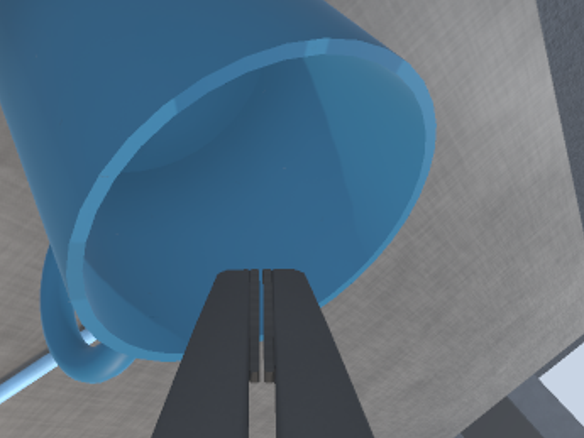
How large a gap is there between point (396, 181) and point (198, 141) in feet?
0.27

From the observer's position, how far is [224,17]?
0.327ft

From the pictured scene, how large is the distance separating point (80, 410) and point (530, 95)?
0.28 meters

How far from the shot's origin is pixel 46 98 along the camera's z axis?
4.35 inches

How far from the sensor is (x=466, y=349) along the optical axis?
542 mm

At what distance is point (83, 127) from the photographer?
0.322ft

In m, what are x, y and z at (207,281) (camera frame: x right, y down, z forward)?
(-0.025, 0.018, 0.165)

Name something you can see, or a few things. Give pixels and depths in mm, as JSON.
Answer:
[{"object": "mug", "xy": [225, 163], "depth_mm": 197}]

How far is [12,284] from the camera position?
205 millimetres

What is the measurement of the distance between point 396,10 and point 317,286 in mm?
117

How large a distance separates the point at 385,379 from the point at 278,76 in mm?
357

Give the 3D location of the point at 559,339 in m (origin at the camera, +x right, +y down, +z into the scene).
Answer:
(0.318, 0.143, 0.701)

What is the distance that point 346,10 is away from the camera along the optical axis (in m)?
0.20

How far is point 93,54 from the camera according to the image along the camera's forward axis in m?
0.10

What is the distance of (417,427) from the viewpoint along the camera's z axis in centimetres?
64.1
